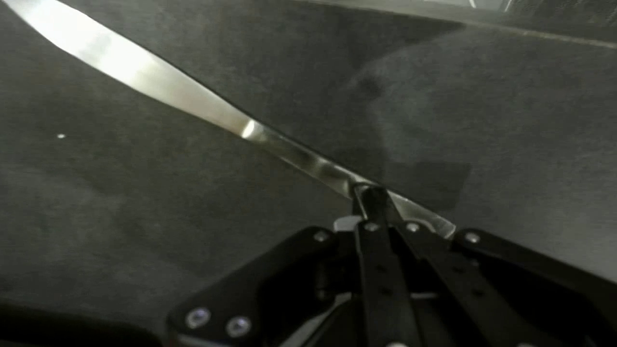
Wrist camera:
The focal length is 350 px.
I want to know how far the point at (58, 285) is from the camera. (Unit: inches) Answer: Around 8.8 in.
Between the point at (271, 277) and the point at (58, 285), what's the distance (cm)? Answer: Around 20.0 cm.
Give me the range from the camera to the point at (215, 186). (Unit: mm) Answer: Around 174 mm.
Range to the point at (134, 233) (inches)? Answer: Around 7.7 in.
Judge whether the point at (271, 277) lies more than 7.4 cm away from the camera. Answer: Yep.
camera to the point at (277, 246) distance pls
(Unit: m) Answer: Around 0.113 m.
